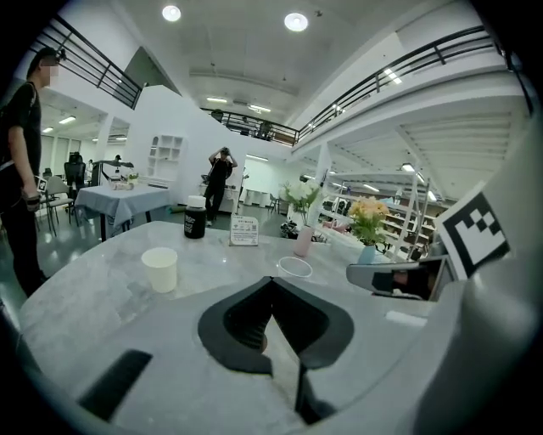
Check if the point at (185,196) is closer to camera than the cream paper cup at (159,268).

no

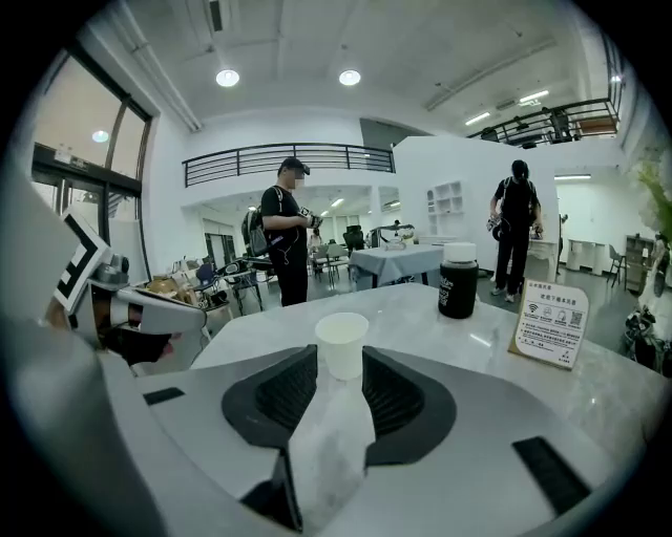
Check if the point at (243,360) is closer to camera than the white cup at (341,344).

no

